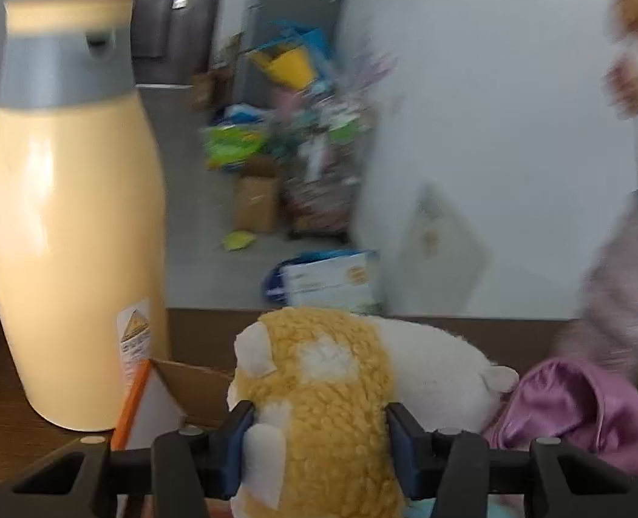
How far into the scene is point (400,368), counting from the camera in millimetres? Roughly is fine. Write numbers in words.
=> One hundred forty millimetres.
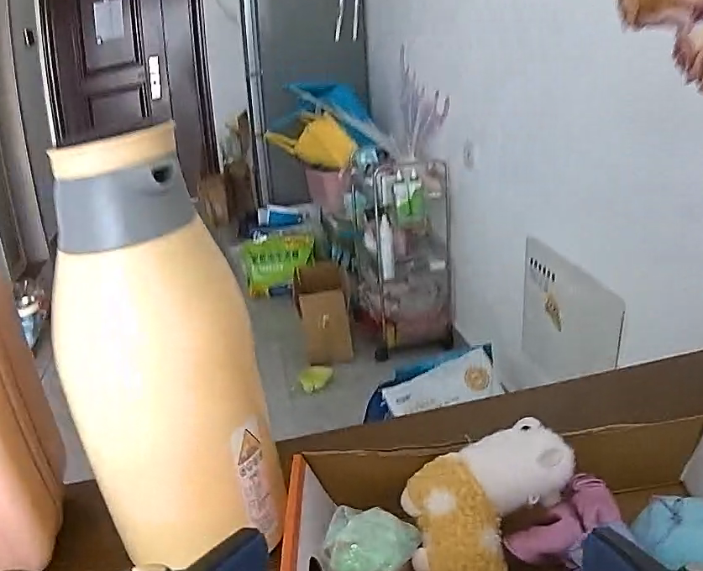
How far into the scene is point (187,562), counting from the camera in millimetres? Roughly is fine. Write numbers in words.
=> Four hundred nine millimetres.
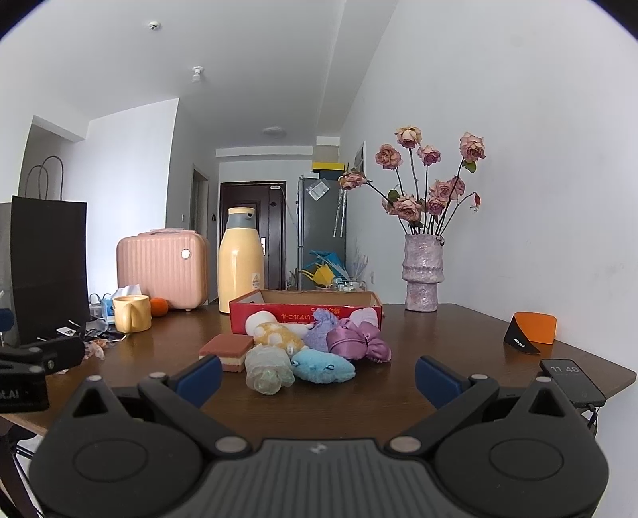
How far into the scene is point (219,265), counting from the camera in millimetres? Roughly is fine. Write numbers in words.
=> Eight hundred fifty-two millimetres.
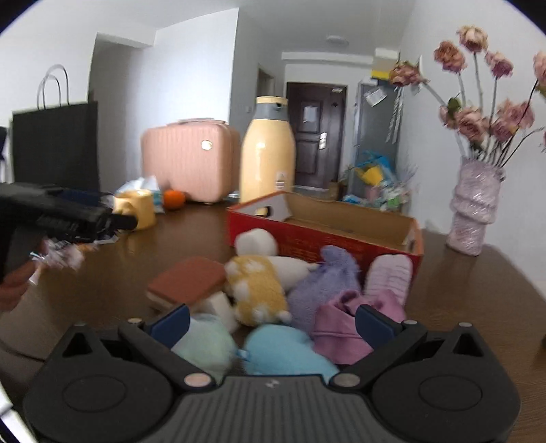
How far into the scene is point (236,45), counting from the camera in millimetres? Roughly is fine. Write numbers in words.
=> Two thousand three hundred twenty-eight millimetres.
